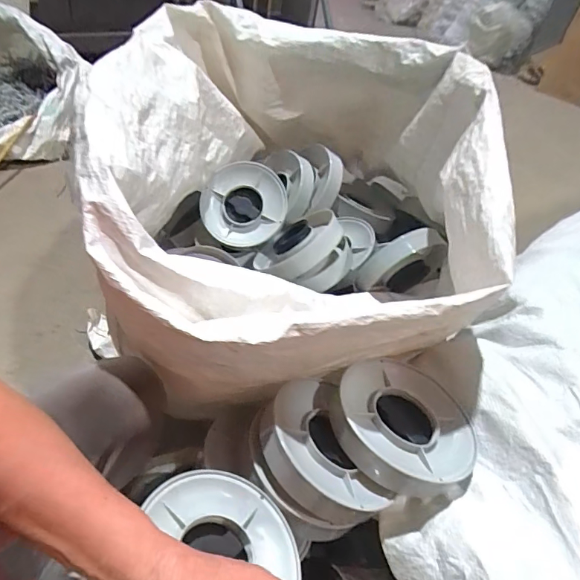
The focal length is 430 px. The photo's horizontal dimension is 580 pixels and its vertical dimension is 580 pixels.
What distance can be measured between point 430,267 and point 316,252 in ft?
0.673

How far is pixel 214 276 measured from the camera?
436 millimetres

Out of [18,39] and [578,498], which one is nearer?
[578,498]

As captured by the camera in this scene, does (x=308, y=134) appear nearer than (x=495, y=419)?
No

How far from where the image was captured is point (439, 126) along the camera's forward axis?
2.393 ft

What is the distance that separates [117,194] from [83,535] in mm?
268

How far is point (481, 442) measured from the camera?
49.4 cm

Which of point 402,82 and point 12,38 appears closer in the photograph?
point 402,82

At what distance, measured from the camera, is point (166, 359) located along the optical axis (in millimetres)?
437

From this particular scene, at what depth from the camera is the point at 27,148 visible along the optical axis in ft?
5.359

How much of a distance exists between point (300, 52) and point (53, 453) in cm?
76.7

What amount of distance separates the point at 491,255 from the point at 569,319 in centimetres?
19.0

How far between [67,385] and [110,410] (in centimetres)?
5.2

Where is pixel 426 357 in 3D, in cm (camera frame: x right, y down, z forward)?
(18.2, 9.4, 61.2)

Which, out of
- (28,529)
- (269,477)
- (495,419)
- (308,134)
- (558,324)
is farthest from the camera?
(308,134)

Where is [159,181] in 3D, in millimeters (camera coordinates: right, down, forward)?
(-162, -132, 529)

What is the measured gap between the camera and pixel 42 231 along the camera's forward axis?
1.291m

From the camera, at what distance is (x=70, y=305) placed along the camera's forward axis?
42.63 inches

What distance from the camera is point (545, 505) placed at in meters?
0.419

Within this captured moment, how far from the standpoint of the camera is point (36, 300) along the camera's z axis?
1.089 meters

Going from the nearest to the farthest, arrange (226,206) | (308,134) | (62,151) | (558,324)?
(558,324)
(226,206)
(308,134)
(62,151)

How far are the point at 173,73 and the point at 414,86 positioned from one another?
42.3 cm

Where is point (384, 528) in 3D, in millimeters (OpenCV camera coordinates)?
(101, 259, 468)
